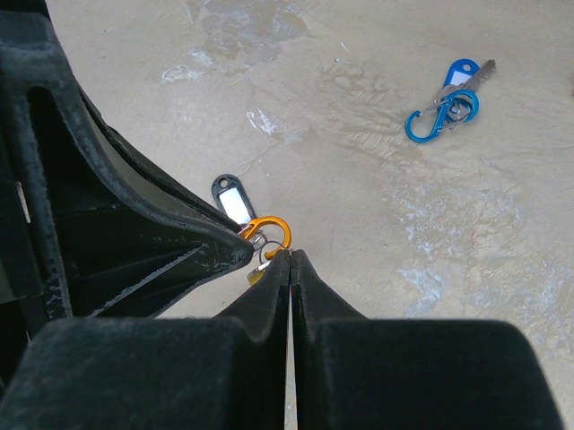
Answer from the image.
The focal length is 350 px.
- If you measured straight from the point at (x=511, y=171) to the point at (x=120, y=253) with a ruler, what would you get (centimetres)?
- 24.6 cm
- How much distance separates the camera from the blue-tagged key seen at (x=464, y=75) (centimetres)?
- 24.9 cm
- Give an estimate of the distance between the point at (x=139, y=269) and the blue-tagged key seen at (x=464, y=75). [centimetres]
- 24.9 cm
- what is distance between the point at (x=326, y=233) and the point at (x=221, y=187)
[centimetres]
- 8.1 cm
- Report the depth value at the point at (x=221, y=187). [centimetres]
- 25.0 cm
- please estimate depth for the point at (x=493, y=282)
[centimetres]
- 23.1 cm
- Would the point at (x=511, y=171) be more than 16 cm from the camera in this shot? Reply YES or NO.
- YES
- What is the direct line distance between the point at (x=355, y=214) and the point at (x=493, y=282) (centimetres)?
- 10.1 cm
